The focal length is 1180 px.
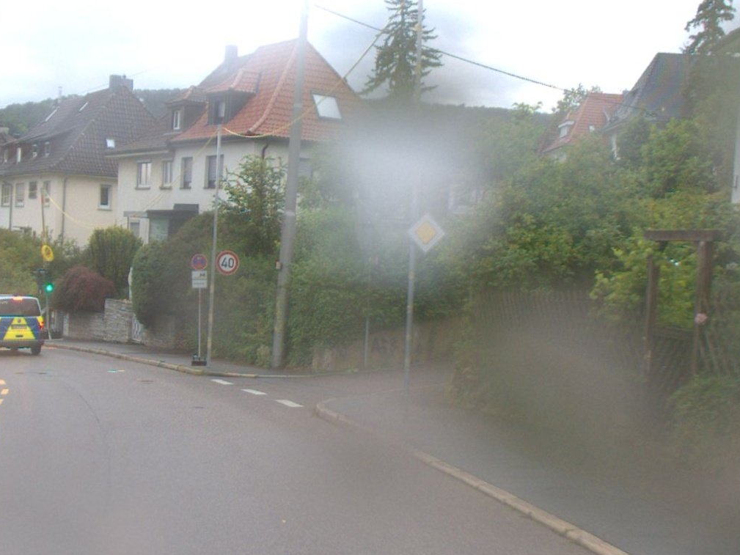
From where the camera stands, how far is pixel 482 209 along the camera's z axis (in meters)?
23.2

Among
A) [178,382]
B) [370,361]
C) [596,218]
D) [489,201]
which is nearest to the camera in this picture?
[596,218]

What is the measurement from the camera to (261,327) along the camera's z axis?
3434 centimetres

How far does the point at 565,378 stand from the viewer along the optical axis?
16537 mm

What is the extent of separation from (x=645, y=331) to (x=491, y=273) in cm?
649

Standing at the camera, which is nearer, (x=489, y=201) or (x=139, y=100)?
(x=489, y=201)

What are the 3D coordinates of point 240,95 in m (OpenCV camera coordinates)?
(-5.74, -7.67, 52.46)

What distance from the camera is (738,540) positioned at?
8.34 m

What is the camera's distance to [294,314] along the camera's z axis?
31602 millimetres

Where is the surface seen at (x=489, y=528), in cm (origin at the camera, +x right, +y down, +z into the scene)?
(91, 182, 900)

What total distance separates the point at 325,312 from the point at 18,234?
38409 millimetres

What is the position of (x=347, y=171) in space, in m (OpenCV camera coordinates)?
(-0.82, -3.70, 43.63)

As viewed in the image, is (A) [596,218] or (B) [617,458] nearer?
(B) [617,458]

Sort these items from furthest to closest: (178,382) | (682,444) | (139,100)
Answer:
(139,100), (178,382), (682,444)

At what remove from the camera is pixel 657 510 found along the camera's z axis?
9549mm

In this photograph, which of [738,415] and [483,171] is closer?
[738,415]

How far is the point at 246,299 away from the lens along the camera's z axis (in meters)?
35.9

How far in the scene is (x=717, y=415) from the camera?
12.2m

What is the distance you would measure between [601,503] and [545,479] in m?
1.50

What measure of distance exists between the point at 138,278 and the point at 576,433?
96.3ft

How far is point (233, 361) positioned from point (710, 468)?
23542 millimetres

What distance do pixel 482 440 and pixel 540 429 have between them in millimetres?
1662

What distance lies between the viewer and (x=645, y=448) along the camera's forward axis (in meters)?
13.8
